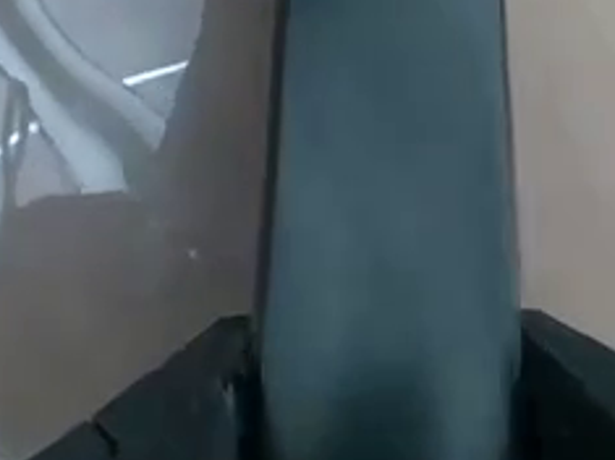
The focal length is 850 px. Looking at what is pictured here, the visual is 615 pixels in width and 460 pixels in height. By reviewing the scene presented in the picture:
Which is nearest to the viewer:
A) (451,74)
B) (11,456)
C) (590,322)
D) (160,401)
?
(160,401)

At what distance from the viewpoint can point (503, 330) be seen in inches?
3.65

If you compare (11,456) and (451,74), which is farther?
(11,456)

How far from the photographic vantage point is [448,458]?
8.8 cm

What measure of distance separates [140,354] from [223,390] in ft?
0.30

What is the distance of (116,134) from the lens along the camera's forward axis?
0.17 meters

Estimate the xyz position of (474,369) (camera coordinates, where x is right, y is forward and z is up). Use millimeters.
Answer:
(18, 91, -15)

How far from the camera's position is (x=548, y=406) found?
91mm

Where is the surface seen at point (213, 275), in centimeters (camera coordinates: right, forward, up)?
(-2.0, 17.7, -0.9)

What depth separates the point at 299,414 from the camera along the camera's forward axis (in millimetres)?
89

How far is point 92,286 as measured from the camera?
0.557 feet

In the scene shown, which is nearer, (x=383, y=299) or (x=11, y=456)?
(x=383, y=299)

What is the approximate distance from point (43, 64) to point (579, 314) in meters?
0.13

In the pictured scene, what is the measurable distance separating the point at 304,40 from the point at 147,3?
8.1cm

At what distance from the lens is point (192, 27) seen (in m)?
0.18

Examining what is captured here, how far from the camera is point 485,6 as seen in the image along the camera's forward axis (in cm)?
10.5

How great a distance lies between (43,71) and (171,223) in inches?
1.56

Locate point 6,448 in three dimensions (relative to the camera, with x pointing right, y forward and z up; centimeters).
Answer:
(-5.8, 16.4, -4.2)

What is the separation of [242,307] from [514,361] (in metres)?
0.09

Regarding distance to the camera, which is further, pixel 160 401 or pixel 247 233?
pixel 247 233

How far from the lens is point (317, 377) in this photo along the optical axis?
0.297ft

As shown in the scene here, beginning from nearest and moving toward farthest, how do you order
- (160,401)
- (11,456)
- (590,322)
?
1. (160,401)
2. (11,456)
3. (590,322)
